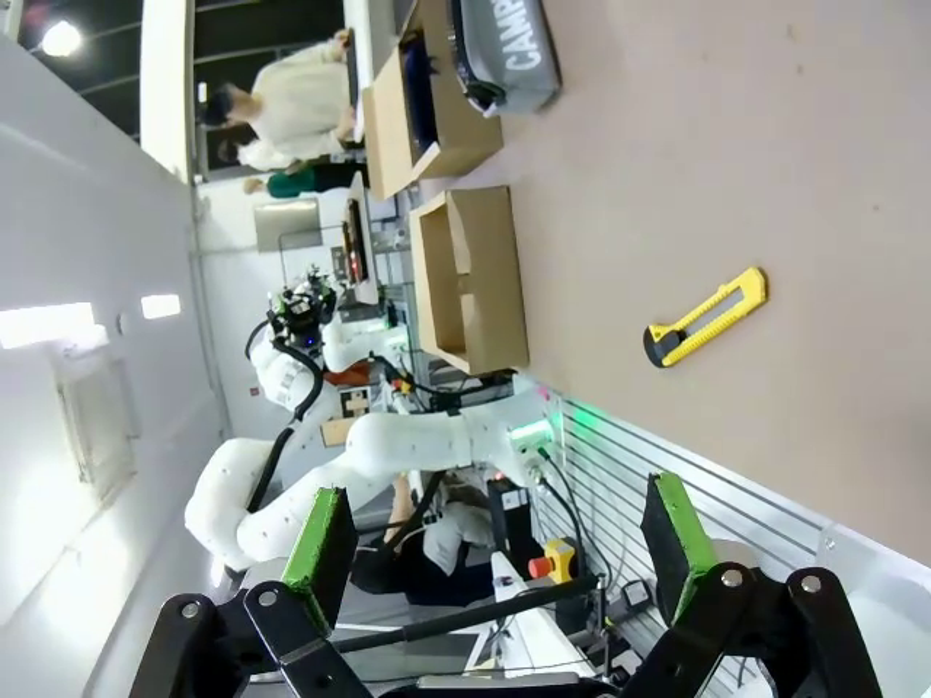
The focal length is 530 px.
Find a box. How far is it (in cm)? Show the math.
Pixel: (463, 246)
Opposite edges: (457, 191), (477, 373)
Span in the image = √((477 - 457)² + (373 - 191)²) = 183 px
True span ≈ 23.7 cm
Depth = focal length · true span / span in the image = 530 · 23.7 / 183 = 68.6 cm
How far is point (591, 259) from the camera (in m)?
0.507
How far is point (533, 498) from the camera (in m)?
1.211
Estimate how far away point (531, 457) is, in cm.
99.7
